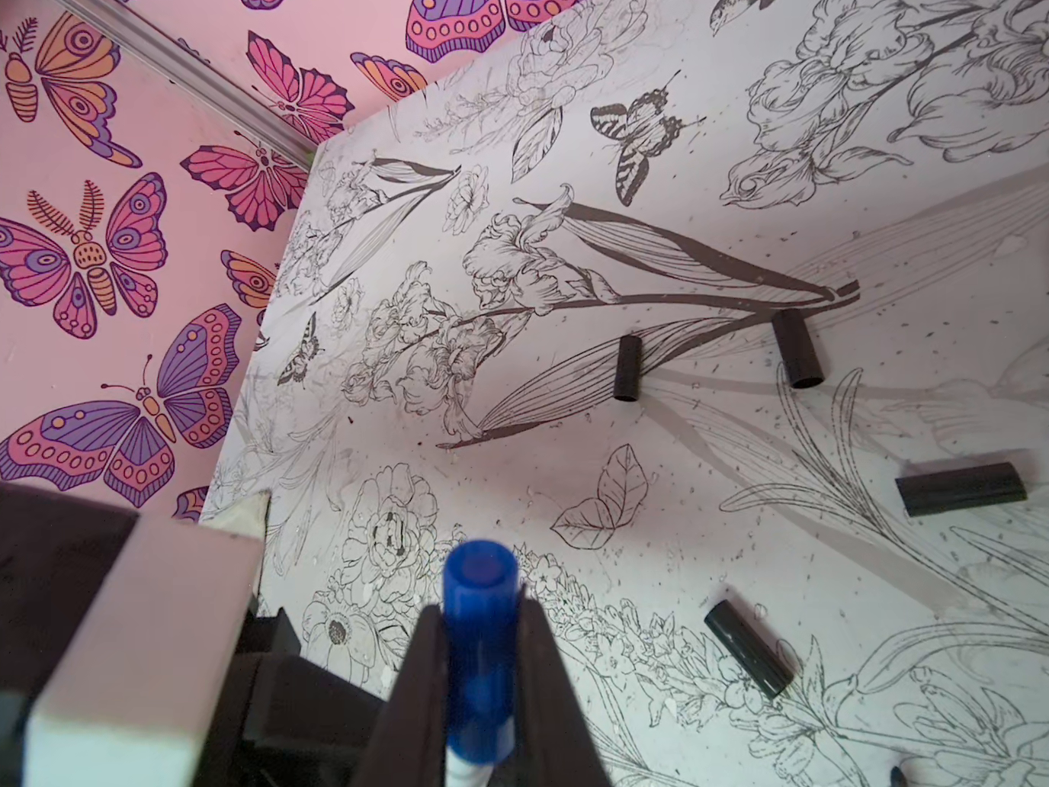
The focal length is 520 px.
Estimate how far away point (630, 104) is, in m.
0.372
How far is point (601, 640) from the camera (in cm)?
26.4
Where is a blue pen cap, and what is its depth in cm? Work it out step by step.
Position in the image: (482, 585)
Opposite edges: (481, 540), (481, 763)
Apparent size = 763 - 540 = 223 px
Actual size ≈ 3.7 cm
Distance = focal length * actual size / apparent size = 520 * 3.7 / 223 = 8.6 cm
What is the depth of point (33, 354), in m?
0.579
